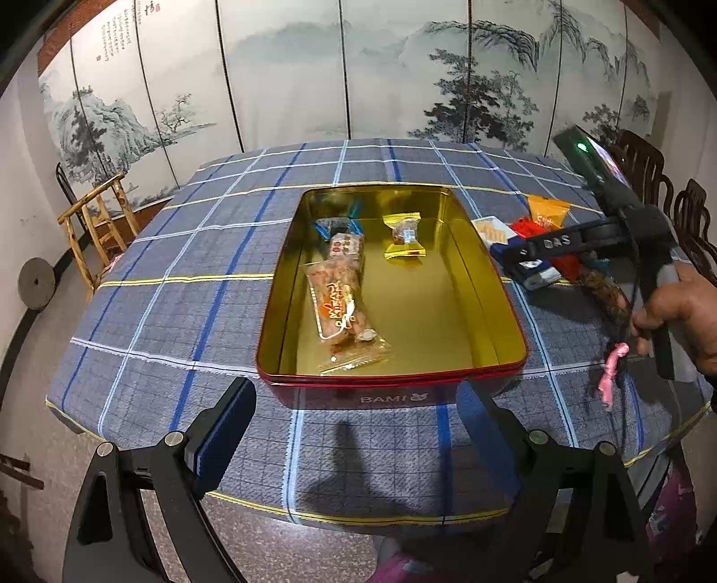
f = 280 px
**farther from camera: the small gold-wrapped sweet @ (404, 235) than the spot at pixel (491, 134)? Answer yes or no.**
no

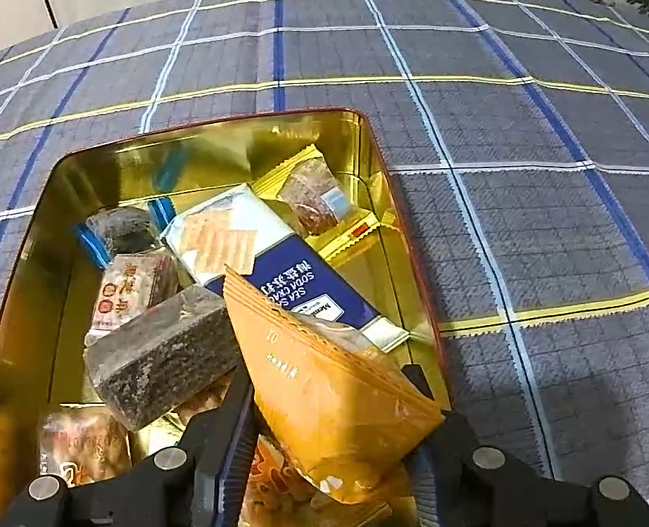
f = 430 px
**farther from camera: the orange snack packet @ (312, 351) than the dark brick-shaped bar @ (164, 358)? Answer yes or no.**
no

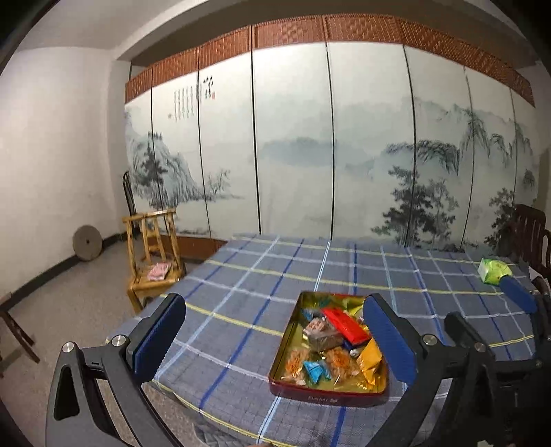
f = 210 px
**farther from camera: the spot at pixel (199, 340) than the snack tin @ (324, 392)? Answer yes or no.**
yes

